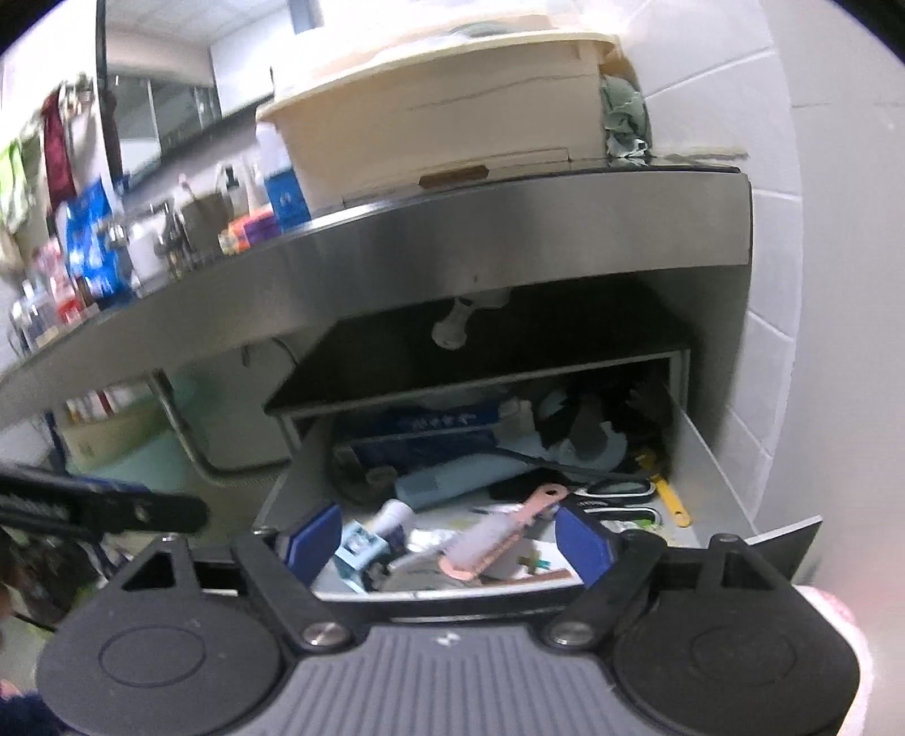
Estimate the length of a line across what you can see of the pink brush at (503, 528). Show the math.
True size ≈ 3.1 cm
Edges: (491, 514), (515, 542)
Apparent size = √((515 - 491)² + (542 - 514)²) = 37 px
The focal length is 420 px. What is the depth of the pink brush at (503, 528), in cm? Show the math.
Distance from the camera = focal length · true size / apparent size = 420 · 3.1 / 37 = 35.2 cm
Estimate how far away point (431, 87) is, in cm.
29.3
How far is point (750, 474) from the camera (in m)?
0.301
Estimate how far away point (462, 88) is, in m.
0.293
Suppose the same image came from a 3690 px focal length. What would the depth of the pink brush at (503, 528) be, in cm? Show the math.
Distance from the camera = focal length · true size / apparent size = 3690 · 3.1 / 37 = 309.2 cm
